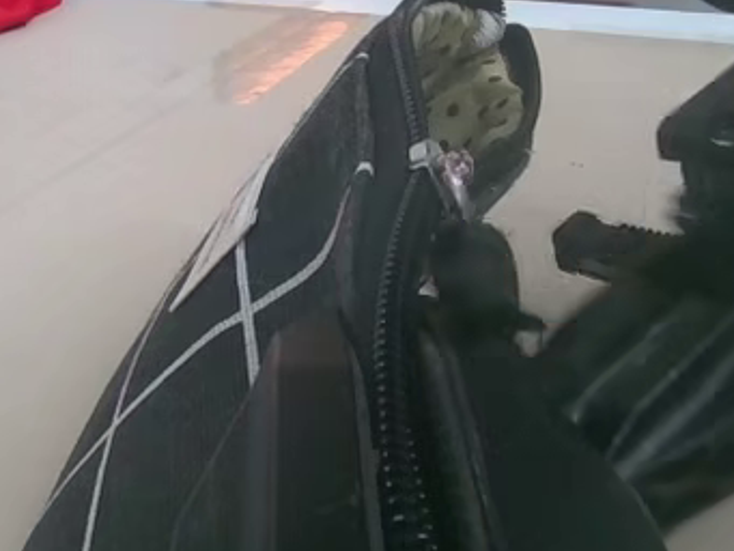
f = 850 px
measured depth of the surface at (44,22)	649 millimetres.
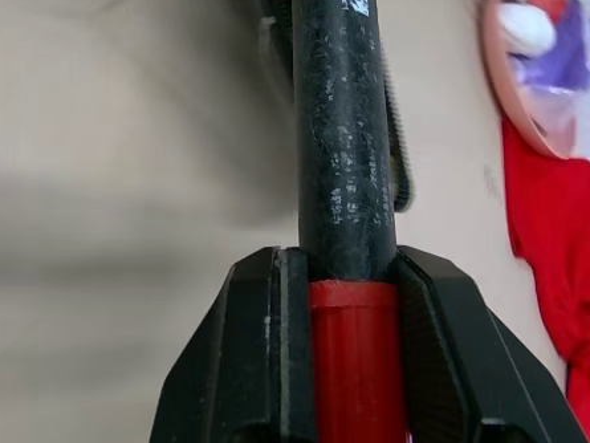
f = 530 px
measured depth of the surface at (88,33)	202 millimetres.
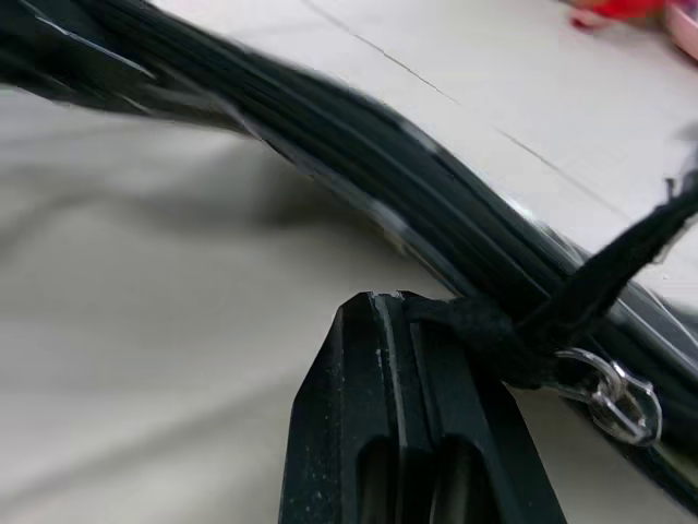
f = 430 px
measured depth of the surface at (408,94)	274 millimetres.
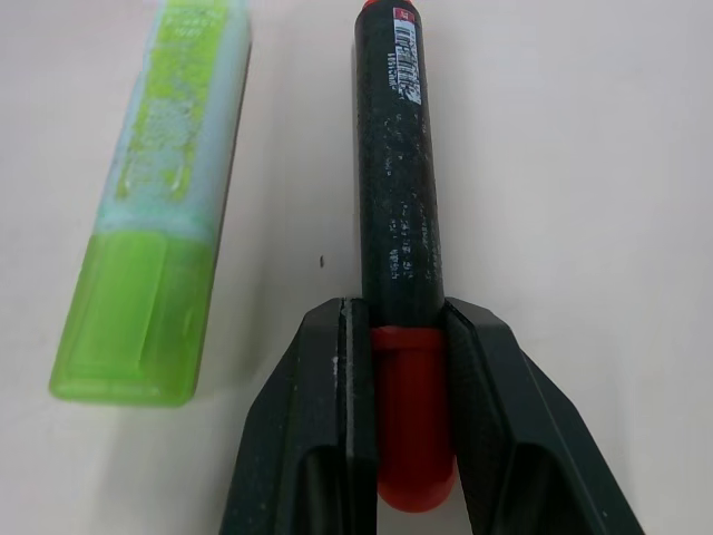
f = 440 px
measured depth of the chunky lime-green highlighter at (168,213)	94 millimetres.
